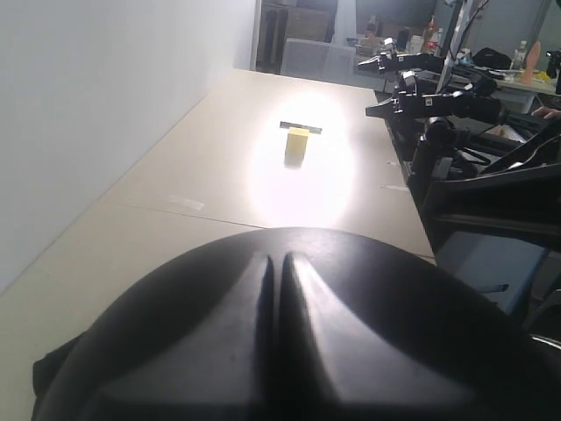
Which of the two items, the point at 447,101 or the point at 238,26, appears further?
the point at 238,26

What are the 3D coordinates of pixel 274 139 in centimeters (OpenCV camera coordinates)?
(-1.2, -14.8, 124.3)

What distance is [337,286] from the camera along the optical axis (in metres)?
0.148

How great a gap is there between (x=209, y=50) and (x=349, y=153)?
57.1 cm

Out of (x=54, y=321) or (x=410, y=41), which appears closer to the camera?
(x=54, y=321)

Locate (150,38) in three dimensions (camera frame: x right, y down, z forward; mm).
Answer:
(-273, -325, 923)

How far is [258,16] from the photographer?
6.862 feet

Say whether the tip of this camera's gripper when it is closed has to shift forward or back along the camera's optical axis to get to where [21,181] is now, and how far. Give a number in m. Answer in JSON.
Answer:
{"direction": "forward", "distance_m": 0.484}

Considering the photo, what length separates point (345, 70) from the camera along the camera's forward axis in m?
2.549

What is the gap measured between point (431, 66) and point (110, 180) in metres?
1.086

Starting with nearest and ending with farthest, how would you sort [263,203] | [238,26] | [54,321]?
[54,321] < [263,203] < [238,26]

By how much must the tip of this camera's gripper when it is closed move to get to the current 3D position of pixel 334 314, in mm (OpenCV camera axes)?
(9, -8, -37)

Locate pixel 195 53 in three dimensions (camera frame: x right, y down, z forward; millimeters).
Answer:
(-242, -402, 1262)

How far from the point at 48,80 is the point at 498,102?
3.026 ft

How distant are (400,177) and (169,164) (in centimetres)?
58.5

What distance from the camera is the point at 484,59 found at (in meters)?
2.779

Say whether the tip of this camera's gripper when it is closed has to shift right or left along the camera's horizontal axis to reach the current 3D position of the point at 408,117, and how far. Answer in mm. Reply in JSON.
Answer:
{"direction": "right", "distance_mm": 302}

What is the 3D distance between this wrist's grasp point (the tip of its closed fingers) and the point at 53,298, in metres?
0.615

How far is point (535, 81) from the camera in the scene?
279.5 cm

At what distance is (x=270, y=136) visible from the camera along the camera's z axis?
4.150 feet

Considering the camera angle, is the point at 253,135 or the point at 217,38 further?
the point at 217,38

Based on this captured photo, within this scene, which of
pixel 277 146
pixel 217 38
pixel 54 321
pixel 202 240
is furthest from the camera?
pixel 217 38

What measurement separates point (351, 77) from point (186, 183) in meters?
1.849

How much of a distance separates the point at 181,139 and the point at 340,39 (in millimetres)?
1914

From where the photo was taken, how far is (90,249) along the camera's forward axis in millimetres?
723

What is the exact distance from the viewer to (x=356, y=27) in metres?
2.731

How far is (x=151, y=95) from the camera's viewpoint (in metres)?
0.993
